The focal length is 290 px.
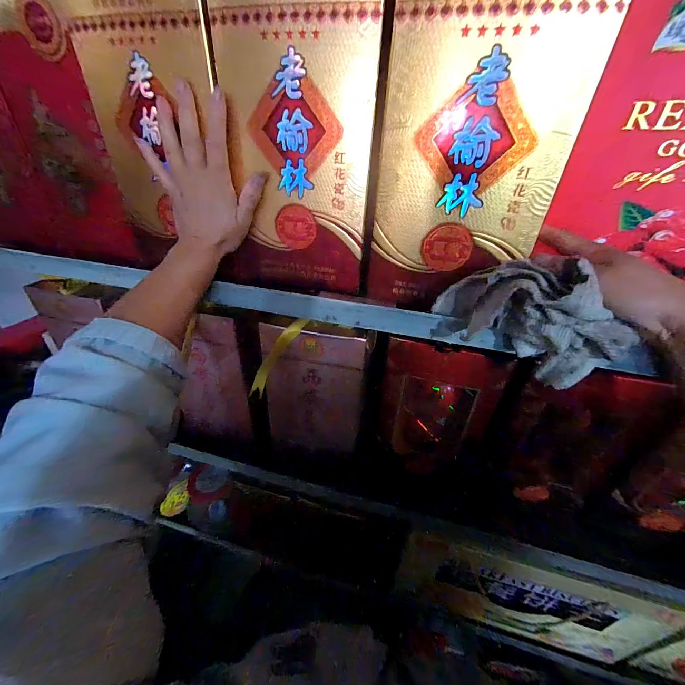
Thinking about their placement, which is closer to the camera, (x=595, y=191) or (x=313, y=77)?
(x=313, y=77)

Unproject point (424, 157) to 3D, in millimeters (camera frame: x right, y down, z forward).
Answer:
(71, -160, 253)

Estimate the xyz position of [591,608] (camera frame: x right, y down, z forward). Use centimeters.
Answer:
(39.8, 42.5, 46.7)

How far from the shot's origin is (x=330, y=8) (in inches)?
8.87

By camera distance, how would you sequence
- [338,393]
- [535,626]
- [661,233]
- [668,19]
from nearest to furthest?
[668,19]
[661,233]
[338,393]
[535,626]

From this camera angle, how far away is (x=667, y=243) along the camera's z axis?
0.872ft

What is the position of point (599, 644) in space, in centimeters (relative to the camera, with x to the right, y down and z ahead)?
(45.9, 53.8, 52.2)

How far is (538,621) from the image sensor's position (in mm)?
557

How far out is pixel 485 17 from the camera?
0.662 ft

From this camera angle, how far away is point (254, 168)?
0.296 m

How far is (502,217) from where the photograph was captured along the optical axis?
260mm

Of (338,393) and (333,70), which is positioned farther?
(338,393)

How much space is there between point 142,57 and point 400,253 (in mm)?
306

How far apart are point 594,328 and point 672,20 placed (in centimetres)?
23.0

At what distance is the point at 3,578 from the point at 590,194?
486 mm

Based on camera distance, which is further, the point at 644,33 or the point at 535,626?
the point at 535,626

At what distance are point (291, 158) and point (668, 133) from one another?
31.8 cm

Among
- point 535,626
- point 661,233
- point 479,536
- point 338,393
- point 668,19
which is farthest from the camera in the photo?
point 535,626

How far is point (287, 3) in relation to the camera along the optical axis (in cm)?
23.0

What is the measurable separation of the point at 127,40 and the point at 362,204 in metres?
0.262

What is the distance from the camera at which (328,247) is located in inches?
12.77

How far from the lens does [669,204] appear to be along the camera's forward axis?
0.254 metres

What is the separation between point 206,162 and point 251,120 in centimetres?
6.1
